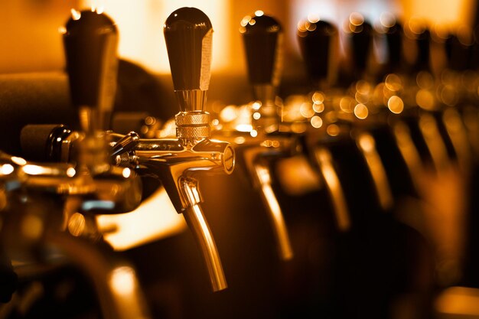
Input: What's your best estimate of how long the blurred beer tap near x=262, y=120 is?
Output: 0.252 m
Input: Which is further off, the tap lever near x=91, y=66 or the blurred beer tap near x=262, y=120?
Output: the blurred beer tap
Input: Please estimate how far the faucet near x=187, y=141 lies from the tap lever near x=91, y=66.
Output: 0.140 m
